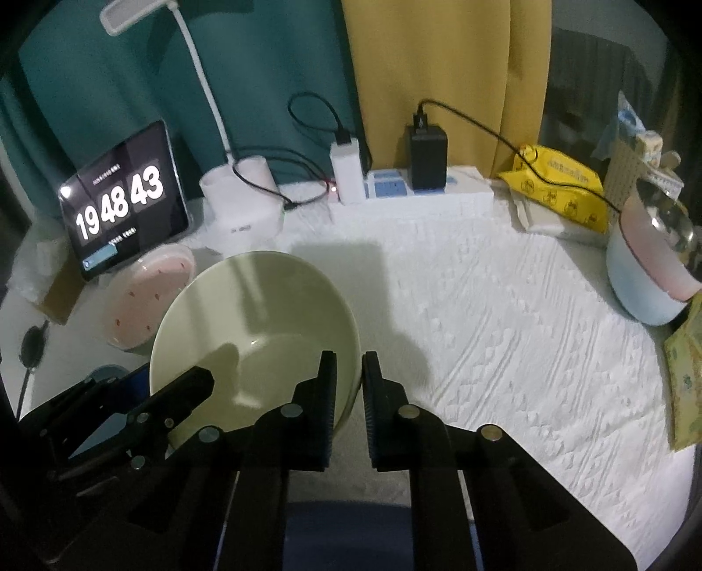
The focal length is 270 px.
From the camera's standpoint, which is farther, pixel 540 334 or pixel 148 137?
pixel 148 137

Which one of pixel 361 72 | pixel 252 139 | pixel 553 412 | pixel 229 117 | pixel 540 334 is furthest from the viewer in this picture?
pixel 252 139

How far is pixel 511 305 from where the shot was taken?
7.84 inches

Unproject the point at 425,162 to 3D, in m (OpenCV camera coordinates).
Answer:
(0.080, -0.126, 0.246)

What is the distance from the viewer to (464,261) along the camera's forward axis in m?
0.236

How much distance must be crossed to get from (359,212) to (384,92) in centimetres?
13.8

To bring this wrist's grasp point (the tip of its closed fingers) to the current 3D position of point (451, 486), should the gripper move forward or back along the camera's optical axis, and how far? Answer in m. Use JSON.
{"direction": "back", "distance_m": 0.082}

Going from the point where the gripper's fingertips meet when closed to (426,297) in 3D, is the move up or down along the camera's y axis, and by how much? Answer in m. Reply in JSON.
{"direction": "up", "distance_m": 0.028}

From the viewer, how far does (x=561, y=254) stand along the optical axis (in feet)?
0.721

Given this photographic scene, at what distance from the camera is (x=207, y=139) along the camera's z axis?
0.938 feet

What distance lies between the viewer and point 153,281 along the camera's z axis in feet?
0.793

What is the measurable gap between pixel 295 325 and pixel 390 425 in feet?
0.355

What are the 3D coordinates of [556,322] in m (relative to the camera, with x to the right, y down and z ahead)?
(0.178, 0.031, 0.179)

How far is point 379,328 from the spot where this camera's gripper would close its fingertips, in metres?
0.084

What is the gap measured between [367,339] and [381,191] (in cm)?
16.5

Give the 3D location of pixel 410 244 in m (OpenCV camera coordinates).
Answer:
(0.062, -0.041, 0.260)

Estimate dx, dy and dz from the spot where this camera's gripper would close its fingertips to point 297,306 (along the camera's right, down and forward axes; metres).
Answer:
(-0.031, -0.025, 0.030)

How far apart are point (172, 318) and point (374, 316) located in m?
0.150

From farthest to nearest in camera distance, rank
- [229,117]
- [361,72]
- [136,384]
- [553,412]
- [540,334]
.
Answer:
[229,117] > [361,72] > [540,334] > [553,412] > [136,384]

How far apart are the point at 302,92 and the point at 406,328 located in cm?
28.7

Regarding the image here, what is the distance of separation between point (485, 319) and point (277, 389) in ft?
0.542

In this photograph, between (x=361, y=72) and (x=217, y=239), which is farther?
(x=217, y=239)

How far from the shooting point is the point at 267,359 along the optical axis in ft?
0.574

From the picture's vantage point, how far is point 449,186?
272 mm

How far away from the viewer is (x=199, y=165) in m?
0.323

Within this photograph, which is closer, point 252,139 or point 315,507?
point 315,507

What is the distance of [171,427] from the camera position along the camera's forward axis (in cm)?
9.4
